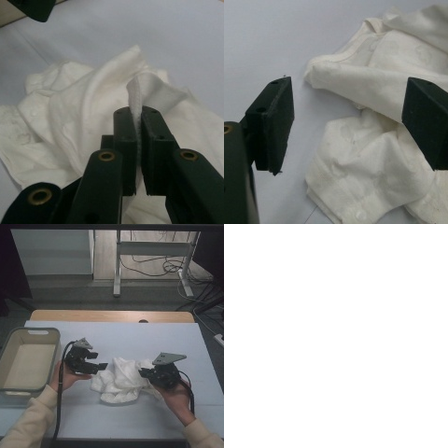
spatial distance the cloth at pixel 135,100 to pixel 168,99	4.9 centimeters.
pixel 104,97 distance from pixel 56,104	4.4 centimeters.
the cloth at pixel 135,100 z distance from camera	12.5 centimeters.
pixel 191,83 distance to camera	23.9 centimeters.
